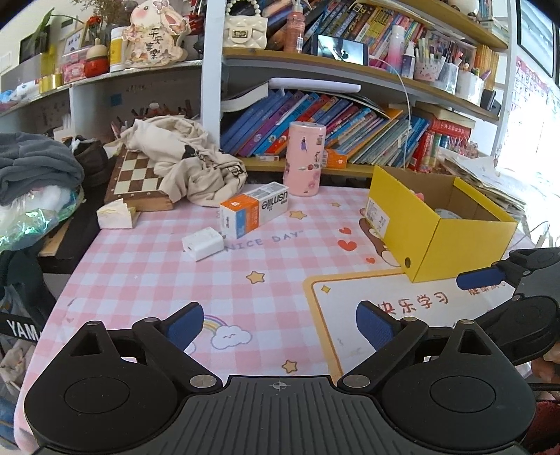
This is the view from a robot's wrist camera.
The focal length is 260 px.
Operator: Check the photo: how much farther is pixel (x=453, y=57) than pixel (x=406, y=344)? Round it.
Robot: approx. 41 centimetres
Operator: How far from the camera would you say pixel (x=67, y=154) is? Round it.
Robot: approx. 36 centimetres
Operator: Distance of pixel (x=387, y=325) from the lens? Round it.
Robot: approx. 10 centimetres
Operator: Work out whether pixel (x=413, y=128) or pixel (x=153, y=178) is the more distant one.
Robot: pixel (x=413, y=128)
